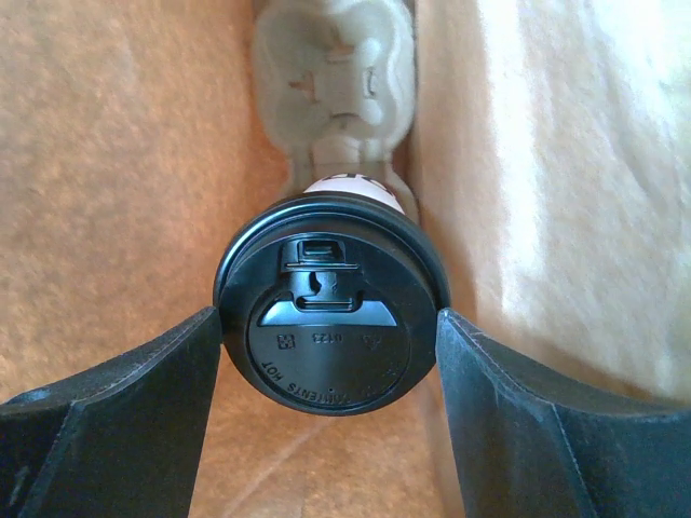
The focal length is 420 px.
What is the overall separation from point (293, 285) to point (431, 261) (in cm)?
4.8

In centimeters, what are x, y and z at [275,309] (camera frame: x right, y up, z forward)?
(-2.4, -1.5, 14.2)

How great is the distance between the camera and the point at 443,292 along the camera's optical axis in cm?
14.9

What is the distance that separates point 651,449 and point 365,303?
98mm

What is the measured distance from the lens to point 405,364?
14.7 centimetres

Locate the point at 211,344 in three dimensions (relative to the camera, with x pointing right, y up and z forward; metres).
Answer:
(-0.044, -0.026, 0.136)

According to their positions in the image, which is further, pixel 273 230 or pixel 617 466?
pixel 273 230

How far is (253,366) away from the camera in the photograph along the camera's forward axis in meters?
0.147

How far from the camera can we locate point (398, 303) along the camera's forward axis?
141 mm

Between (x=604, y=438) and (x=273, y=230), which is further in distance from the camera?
(x=273, y=230)

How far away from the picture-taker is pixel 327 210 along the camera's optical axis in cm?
14.1

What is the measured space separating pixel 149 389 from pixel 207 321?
0.043 metres

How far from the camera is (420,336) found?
0.145 m

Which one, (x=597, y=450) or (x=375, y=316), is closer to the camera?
(x=597, y=450)

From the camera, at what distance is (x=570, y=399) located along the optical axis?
0.074 m

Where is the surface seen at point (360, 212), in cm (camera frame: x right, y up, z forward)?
(0.4, 1.7, 14.0)

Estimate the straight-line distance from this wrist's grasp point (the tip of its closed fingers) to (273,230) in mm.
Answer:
36

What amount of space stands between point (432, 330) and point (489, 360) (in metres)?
0.045

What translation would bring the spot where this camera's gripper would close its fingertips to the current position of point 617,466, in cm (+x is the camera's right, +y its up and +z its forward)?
(3.9, -0.6, -9.9)

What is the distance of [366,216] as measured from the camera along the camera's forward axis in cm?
14.1

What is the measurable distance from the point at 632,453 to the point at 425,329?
0.316 feet

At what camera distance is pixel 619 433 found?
5.0cm
